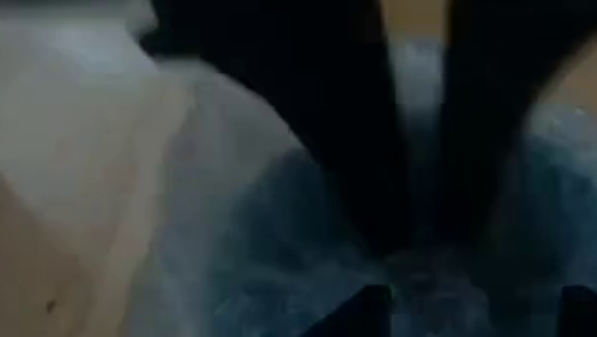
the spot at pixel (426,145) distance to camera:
4.6 inches.
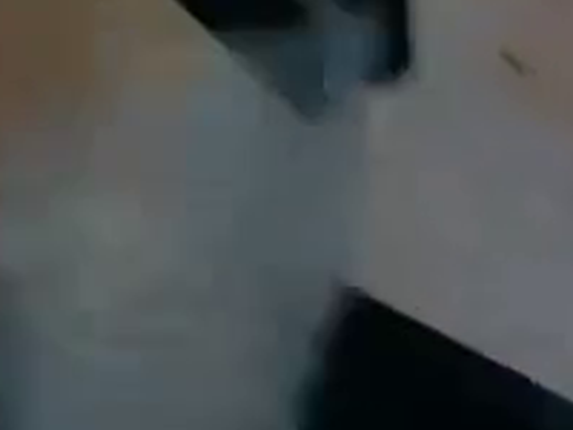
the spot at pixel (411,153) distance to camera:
11.2 inches.
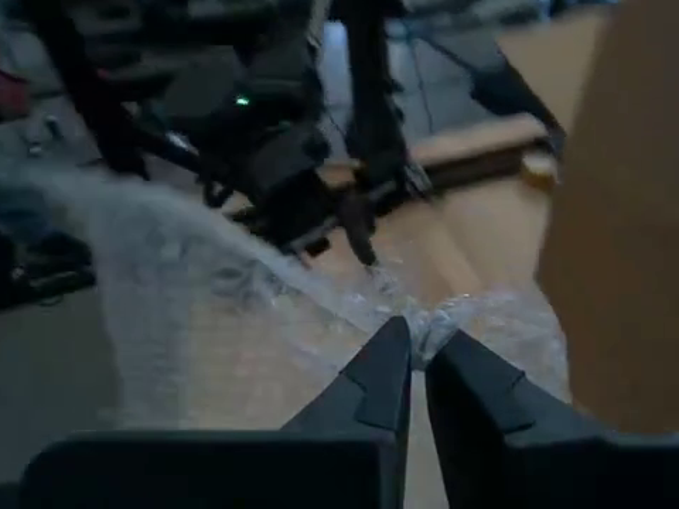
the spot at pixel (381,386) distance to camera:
2.7 inches.
